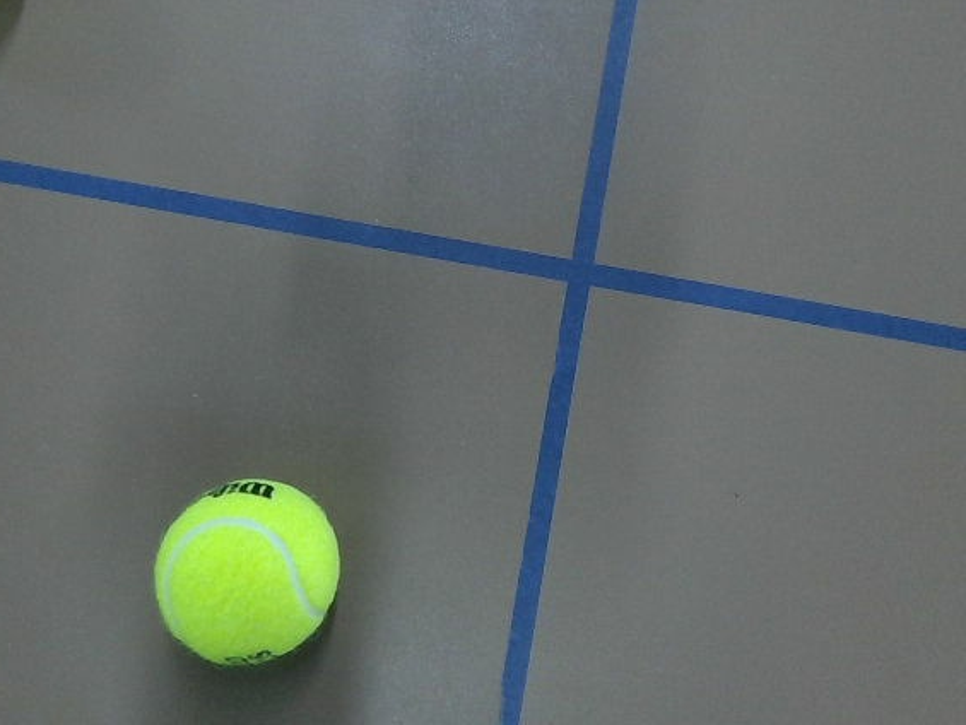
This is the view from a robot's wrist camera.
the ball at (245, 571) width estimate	0.067m
